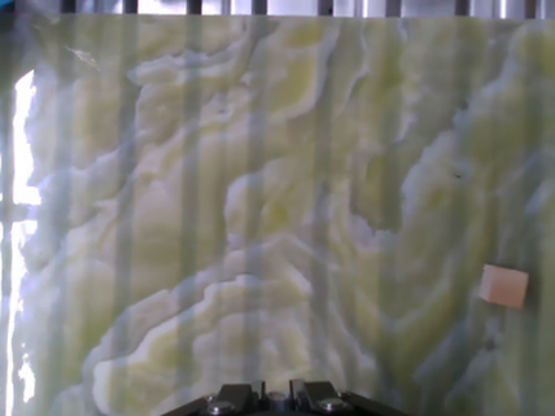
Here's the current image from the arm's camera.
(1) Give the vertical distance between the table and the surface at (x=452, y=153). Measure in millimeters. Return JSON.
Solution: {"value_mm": 0}
